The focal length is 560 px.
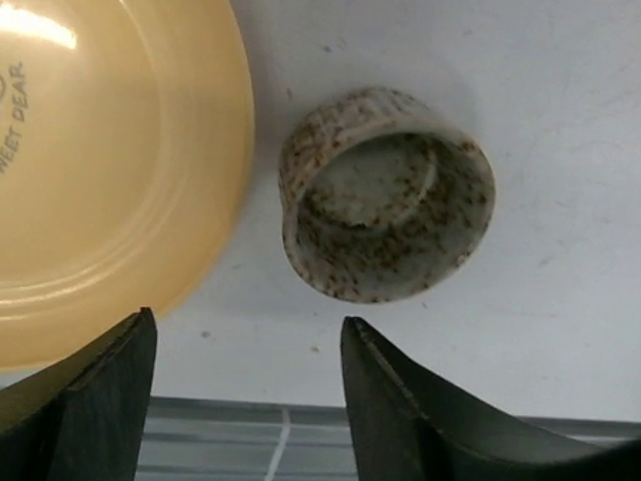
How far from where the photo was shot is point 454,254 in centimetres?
20.5

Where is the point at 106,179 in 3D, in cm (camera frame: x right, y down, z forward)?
(-7.7, -2.2, 19.5)

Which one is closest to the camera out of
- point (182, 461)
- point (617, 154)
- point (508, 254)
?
point (617, 154)

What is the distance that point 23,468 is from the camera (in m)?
0.068

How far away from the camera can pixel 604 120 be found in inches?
9.10

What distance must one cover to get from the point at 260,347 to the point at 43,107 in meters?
0.145

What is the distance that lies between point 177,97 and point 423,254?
106mm

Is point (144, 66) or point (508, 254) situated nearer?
point (144, 66)

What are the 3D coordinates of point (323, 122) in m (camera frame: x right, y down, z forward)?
(0.001, -0.039, 0.189)

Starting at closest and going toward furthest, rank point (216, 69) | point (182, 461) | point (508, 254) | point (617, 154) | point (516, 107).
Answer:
point (216, 69) → point (516, 107) → point (617, 154) → point (508, 254) → point (182, 461)

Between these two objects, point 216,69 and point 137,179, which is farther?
point 137,179

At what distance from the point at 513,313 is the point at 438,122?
0.147 m

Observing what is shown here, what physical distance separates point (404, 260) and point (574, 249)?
99mm

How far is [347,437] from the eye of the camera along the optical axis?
32.0cm

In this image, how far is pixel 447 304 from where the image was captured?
274 millimetres

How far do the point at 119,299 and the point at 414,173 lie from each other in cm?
12.5

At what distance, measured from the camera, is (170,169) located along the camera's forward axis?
19.3 cm

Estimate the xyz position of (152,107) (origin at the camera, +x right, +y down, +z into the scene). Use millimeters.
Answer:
(-56, -44, 183)

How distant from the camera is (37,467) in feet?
0.236

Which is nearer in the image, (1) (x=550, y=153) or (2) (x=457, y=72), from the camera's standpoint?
(2) (x=457, y=72)

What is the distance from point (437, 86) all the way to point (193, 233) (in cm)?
10.3

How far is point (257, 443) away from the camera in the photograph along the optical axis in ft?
1.008

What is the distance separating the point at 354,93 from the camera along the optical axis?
0.199 meters
